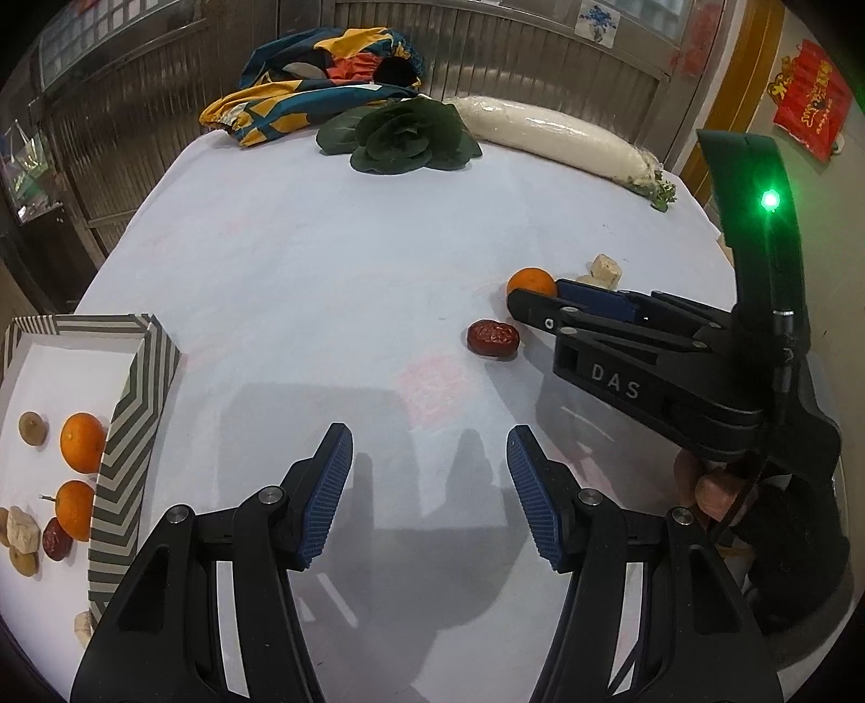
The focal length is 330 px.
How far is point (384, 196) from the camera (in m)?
0.262
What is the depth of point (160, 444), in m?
0.129
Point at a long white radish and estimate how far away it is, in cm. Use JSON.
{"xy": [545, 133], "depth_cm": 32.9}
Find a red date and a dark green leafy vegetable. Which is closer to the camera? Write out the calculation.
Red date: at (487, 338), depth ~ 17.6 cm
Dark green leafy vegetable: at (406, 135), depth ~ 29.3 cm
Compare the depths: 17.6 < 29.3
Closer: red date
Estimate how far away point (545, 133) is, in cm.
33.0
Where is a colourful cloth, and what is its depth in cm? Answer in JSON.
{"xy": [325, 88], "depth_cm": 30.3}
